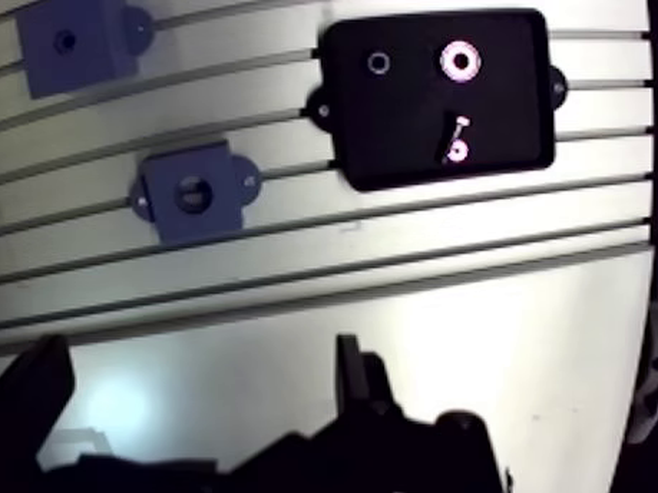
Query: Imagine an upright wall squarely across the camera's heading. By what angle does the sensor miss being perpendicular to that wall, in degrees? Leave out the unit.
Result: 19
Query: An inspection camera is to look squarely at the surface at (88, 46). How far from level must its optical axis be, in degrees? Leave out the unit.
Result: 88
